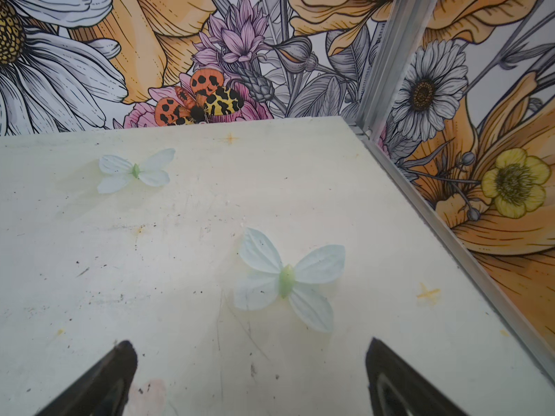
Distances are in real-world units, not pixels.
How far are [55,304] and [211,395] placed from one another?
151 mm

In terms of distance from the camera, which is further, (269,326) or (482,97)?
(482,97)

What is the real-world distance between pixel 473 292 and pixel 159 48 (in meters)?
0.45

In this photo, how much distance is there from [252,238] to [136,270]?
0.372ft

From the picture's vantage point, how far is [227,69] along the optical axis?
36.2 centimetres

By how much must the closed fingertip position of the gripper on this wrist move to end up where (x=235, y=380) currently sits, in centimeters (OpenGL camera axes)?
(-1.8, -5.9, -6.5)

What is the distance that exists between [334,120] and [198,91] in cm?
23.3

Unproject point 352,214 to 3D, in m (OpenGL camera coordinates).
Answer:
(0.083, -0.008, -0.274)

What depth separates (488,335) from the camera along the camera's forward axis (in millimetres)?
199

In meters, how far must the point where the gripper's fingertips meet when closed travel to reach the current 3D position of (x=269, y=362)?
0.09

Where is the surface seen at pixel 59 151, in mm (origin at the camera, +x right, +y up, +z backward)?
(-319, 78, -308)

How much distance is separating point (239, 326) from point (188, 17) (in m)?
0.36

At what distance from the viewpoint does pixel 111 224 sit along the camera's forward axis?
0.765 feet

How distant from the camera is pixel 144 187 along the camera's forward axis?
0.905 feet

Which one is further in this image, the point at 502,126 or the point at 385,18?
the point at 385,18

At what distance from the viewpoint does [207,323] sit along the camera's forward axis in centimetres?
17.9

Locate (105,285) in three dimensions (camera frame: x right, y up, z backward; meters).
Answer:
(-0.153, -0.065, -0.189)

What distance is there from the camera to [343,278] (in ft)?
0.72

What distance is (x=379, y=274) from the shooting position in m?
0.23

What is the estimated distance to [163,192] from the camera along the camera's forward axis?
272 millimetres

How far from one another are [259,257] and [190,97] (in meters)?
0.29

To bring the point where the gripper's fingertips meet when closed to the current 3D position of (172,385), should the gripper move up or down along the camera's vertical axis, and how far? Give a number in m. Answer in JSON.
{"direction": "down", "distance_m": 0.061}

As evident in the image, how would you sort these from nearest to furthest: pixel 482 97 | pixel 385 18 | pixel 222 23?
pixel 482 97, pixel 222 23, pixel 385 18

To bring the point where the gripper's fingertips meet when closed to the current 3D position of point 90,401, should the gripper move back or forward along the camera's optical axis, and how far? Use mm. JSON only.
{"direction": "back", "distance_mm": 32}

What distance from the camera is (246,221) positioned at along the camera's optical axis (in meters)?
0.25

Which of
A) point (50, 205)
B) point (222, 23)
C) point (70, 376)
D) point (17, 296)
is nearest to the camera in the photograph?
point (70, 376)
